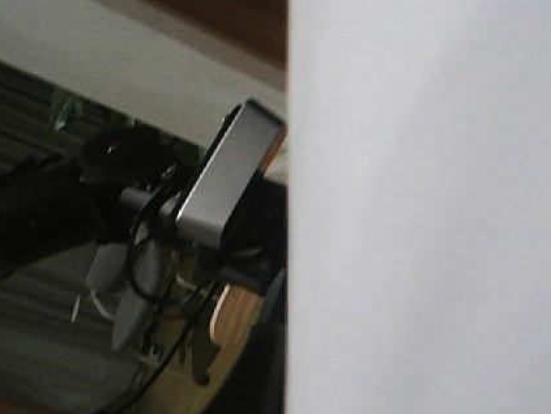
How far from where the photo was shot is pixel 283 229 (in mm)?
334

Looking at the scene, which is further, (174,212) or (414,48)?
(174,212)

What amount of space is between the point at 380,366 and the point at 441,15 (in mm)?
35

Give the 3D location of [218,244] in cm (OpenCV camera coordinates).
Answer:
(-2.9, 1.9, 33.2)

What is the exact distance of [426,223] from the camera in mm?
62

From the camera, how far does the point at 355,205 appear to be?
0.069 metres

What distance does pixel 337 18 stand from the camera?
7.3 centimetres

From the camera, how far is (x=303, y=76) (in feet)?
0.266

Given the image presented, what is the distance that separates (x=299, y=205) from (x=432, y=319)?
2.6 cm

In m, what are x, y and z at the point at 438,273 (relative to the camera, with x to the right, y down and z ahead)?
(0.015, 0.006, 0.061)

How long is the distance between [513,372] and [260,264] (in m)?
0.282

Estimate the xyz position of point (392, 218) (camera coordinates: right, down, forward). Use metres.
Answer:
(0.012, 0.001, 0.065)

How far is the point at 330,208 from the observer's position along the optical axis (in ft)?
0.238

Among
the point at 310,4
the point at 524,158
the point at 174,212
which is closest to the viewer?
the point at 524,158

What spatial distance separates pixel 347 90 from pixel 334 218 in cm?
1.4

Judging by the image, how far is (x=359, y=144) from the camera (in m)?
0.068

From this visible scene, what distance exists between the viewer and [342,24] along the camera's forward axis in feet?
0.237

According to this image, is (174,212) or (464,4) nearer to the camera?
(464,4)

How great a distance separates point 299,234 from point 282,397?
0.94 inches

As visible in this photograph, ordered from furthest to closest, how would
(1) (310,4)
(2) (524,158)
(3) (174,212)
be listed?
(3) (174,212) > (1) (310,4) > (2) (524,158)

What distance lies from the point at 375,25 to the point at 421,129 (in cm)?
1.3

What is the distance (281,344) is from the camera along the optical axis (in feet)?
0.317

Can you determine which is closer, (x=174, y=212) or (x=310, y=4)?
(x=310, y=4)
